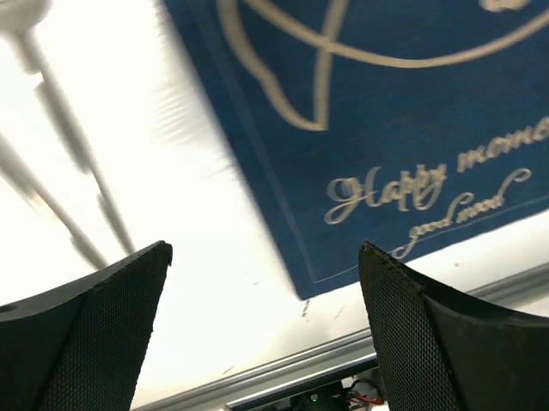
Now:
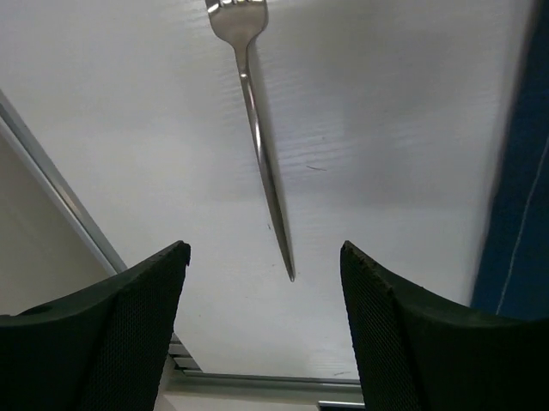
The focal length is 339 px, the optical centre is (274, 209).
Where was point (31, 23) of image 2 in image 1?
out of view
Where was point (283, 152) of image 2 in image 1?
[49, 183]
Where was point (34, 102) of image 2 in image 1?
out of view
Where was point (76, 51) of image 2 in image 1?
out of view
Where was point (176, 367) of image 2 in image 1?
out of view
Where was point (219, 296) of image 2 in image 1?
hidden
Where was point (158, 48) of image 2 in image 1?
out of view
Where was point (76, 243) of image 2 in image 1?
out of view
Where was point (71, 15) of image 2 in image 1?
out of view
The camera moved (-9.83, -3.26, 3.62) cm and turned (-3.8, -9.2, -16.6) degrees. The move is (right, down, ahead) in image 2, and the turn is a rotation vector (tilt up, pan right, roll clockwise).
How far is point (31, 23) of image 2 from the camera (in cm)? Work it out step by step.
Same point in image 1: out of view, so can't triangulate
Estimated depth ≈ 16.7 cm
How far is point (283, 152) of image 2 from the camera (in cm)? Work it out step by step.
Same point in image 1: (49, 183)
Lens distortion: small
Corrected for the turn = (49, 183) rotated by (3.8, 9.2, 16.6) degrees = (136, 112)
Disparity in x = 136 − 283 = -147 px
Pixels from centre = 136 − 274 = -138 px
Depth = (focal length × move right − pixels from centre × move ahead) / disparity = (339 × (-9.83) − (-138) × 3.62) / (-147) = (-3332.37 − (-499.56)) / (-147) = -2832.81 / (-147) = 19.3 cm
